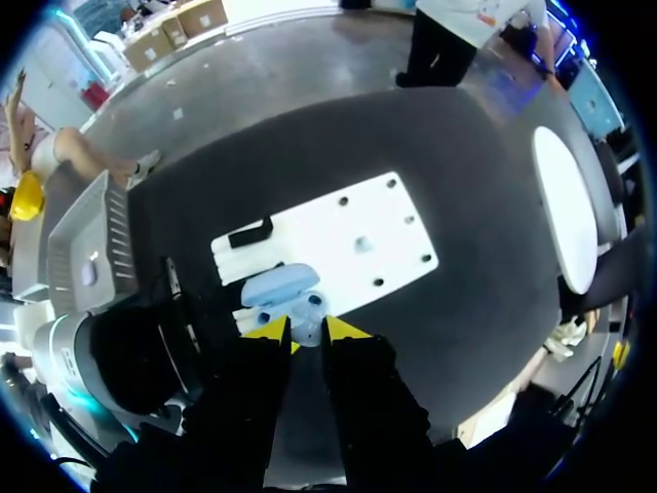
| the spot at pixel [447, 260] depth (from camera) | 284 mm |
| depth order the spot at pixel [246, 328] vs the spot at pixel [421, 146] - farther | the spot at pixel [421, 146] |
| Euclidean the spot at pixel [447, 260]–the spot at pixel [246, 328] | 303 mm |
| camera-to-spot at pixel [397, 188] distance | 303 mm |
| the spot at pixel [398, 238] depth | 287 mm |
